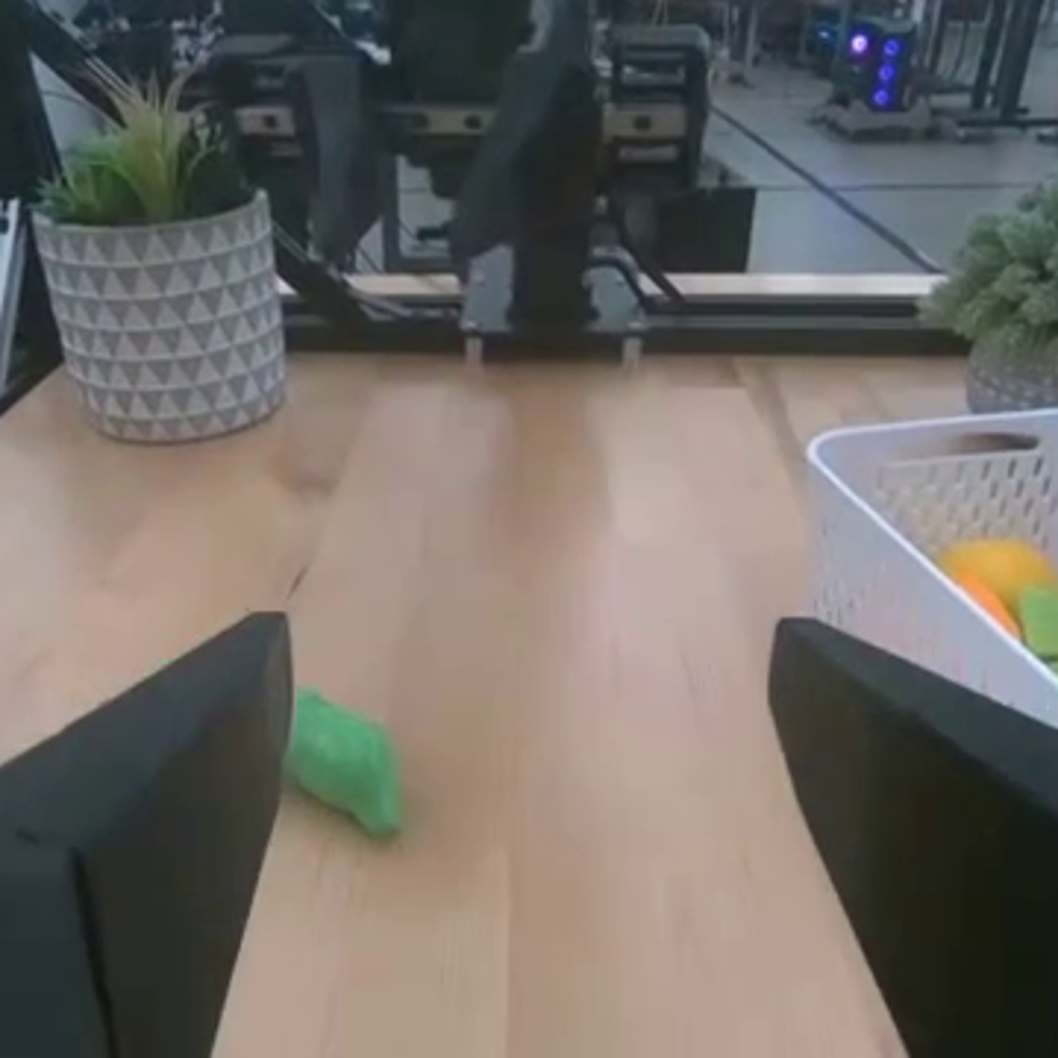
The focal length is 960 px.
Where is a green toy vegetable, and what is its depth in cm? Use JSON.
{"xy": [342, 765], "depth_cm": 30.1}
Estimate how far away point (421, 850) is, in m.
0.298
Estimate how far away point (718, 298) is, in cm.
71.0
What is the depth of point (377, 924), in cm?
27.5
